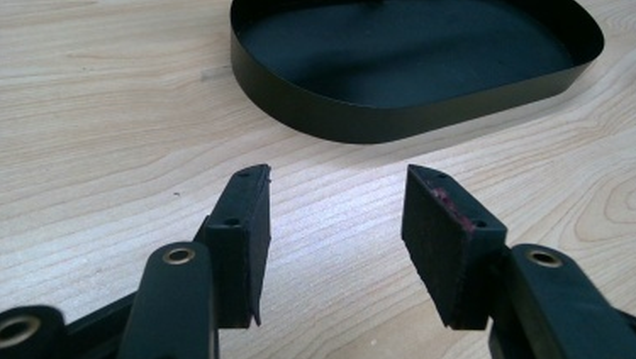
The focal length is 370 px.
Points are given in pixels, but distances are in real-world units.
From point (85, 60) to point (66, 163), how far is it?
0.08 metres

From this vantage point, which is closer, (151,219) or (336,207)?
(151,219)

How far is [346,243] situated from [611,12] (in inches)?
16.59

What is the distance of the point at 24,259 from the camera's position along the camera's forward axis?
0.471ft

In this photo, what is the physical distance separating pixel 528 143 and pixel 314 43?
0.522ft

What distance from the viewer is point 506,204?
210 mm

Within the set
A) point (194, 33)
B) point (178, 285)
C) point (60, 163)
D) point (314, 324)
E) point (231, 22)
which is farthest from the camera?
point (194, 33)

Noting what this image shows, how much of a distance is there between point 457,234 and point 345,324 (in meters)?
0.09

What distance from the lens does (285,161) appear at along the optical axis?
19.9 centimetres

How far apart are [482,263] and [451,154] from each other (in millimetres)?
162

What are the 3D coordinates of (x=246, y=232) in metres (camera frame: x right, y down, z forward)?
(-0.014, 0.011, 0.074)

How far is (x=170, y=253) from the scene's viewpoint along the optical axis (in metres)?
0.07

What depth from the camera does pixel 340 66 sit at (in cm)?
25.2

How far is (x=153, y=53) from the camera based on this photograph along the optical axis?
9.02 inches

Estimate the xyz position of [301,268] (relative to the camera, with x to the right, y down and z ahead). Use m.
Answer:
(-0.008, 0.040, 0.165)

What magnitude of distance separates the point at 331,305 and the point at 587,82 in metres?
0.29

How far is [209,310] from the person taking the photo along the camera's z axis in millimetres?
56

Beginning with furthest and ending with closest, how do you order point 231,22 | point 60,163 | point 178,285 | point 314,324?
point 231,22 → point 60,163 → point 314,324 → point 178,285

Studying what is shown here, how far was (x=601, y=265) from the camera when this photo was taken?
0.20 metres

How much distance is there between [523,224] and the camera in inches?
8.03

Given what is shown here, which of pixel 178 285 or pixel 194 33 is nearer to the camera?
pixel 178 285

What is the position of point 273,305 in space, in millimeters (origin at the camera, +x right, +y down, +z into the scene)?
(-18, 52, 153)

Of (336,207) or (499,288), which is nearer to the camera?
(499,288)
